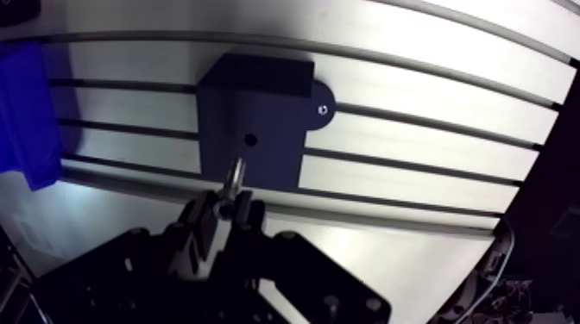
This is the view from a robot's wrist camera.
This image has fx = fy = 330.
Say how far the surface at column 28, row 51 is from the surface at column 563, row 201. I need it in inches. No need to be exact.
94 in

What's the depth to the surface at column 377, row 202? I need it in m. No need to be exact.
0.34 m

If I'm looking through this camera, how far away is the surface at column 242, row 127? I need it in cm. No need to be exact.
22 cm

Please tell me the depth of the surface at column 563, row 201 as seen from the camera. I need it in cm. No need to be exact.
153 cm

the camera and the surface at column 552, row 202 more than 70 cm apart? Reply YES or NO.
YES

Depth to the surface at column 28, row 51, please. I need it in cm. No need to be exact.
24 cm

